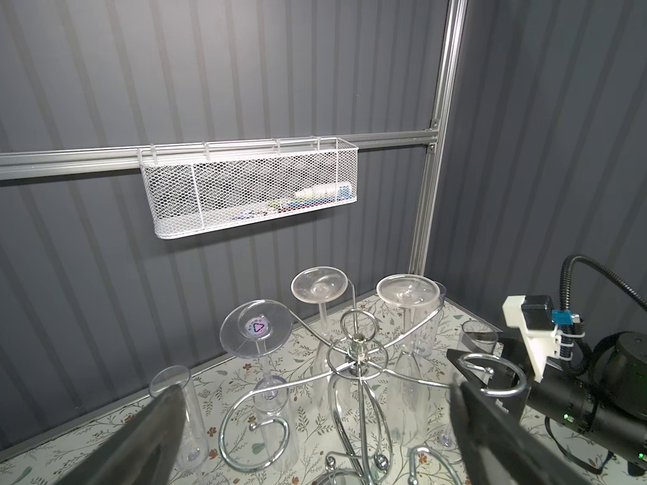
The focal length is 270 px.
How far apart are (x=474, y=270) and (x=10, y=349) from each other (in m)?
1.08

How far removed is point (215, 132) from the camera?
1.695ft

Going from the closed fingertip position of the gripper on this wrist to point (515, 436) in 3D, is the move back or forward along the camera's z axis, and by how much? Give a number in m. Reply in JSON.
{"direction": "back", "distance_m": 0.027}

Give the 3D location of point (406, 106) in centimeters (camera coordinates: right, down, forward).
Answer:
(22.6, -34.9, 75.2)

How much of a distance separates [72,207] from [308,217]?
45.8cm

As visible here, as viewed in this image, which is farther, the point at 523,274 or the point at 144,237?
the point at 523,274

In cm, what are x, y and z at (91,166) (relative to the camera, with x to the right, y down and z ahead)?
(-36.8, -11.3, 42.2)

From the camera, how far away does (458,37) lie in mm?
728

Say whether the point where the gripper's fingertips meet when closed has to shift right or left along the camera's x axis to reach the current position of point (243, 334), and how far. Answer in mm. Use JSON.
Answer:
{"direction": "left", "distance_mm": 75}

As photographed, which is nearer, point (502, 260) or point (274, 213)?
point (274, 213)

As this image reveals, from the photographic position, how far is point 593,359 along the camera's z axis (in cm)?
31.9

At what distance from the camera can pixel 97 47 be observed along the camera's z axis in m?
0.39

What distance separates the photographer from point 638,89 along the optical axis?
1.636ft

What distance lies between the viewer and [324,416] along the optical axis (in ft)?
1.77

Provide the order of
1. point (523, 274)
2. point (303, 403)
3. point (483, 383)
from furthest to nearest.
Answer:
point (523, 274) → point (303, 403) → point (483, 383)

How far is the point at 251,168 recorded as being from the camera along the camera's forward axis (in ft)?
1.53

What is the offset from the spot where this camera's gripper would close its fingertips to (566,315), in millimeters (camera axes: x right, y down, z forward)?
(288, 29, 232)

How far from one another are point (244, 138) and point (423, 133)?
0.52m

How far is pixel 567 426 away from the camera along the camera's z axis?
333 millimetres

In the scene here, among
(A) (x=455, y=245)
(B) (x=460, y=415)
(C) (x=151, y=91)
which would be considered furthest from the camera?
(A) (x=455, y=245)

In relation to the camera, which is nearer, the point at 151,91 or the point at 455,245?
the point at 151,91

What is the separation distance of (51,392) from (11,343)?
0.12m

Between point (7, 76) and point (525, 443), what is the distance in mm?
613

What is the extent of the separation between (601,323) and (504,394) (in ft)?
1.56

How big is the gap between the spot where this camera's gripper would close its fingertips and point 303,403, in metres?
0.54

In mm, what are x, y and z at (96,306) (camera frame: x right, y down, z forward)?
(-432, 114, 506)

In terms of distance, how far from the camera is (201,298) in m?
0.62
